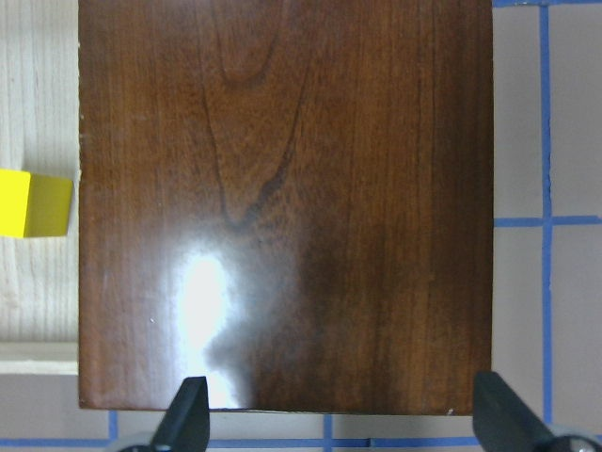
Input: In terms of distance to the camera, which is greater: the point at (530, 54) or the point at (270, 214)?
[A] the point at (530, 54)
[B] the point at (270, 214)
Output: A
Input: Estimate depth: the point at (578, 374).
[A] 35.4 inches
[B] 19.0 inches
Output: B
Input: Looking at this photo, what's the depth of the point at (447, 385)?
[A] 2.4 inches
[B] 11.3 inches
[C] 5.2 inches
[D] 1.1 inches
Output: B
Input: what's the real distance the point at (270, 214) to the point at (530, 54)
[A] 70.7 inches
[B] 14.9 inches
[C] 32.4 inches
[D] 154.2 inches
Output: B
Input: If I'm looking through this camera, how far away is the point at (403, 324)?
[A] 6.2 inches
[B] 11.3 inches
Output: B
